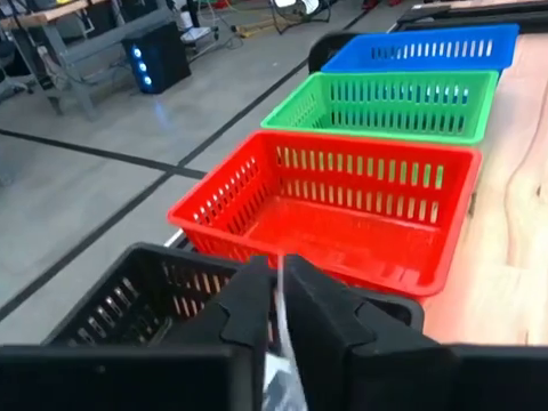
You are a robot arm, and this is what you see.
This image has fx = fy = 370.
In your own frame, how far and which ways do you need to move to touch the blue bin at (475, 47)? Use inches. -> right 8.5, up 3.2, forward 11.6
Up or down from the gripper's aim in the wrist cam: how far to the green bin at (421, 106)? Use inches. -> up 1.2
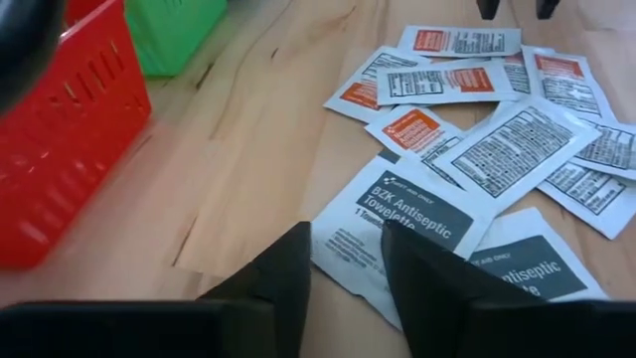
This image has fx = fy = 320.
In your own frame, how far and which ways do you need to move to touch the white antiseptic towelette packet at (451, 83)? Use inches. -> right 1.9, up 1.9, forward 2.1
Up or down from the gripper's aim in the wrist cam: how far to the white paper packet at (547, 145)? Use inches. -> up 1.1
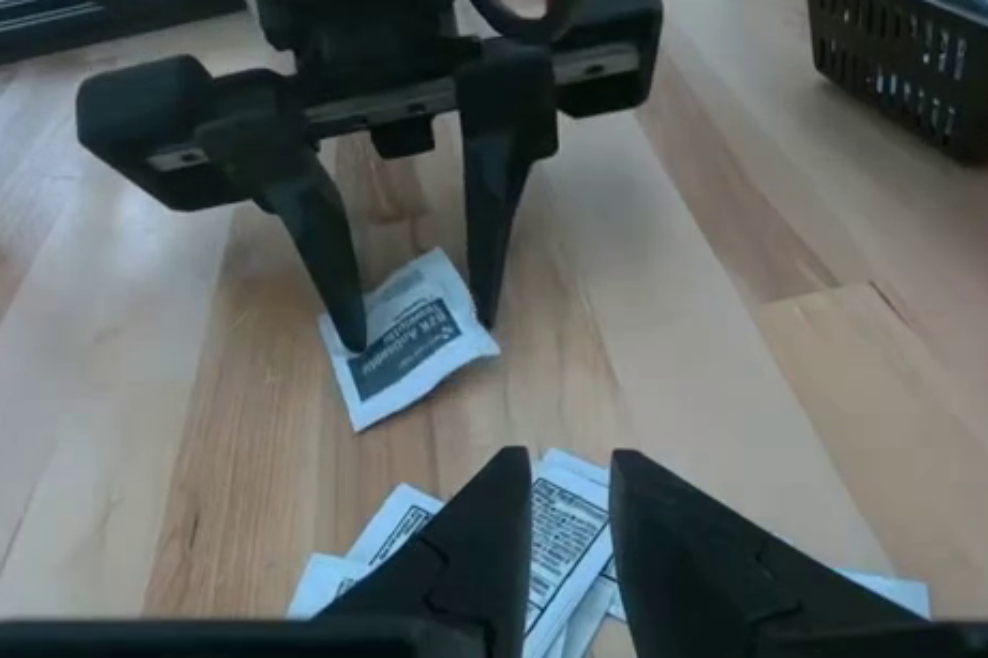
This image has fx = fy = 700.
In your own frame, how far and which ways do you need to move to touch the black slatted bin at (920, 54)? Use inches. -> right 5.1, up 2.7, forward 6.1
